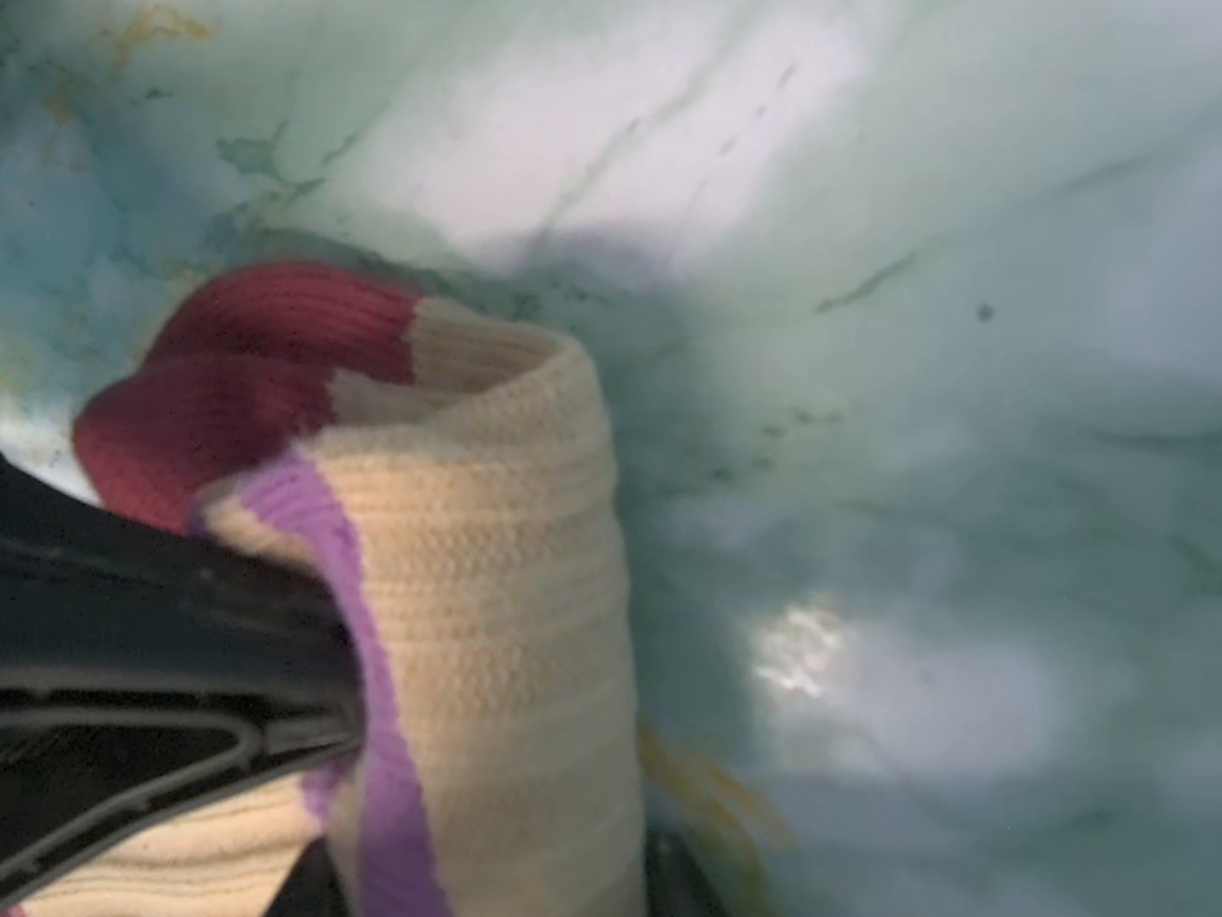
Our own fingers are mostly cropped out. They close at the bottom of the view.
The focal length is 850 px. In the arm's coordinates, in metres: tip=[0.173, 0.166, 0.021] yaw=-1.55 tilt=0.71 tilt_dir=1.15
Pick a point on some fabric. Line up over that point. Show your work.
Fabric: pixel (412, 478)
Going straight down, the gripper lands at: (549, 812)
Gap right in the picture ≈ 0.005 m, after correcting for the viewing angle (in raw pixels, the point is left of the landing spot)
Gap up in the picture ≈ 0.048 m
Picture right, in the arm's axes = (cos(yaw), sin(yaw)) = (cos(-1.55), sin(-1.55)) = (0.021, -1.000)
Picture up, in the arm's axes = (-sin(yaw), cos(yaw)) = (1.000, 0.021)
Move = gap right × picture right + gap up × picture up = 0.005 × (0.021, -1.000) + 0.048 × (1.000, 0.021) = (0.048, -0.004) m
Goal = tip + move = (0.173, 0.166) + (0.048, -0.004) = (0.221, 0.162) m
Distance to move = √(0.048² + (-0.004)²) = 0.048 m
Lined up before the move (within 0.02 m)? 0.048 ≥ 0.02, so no
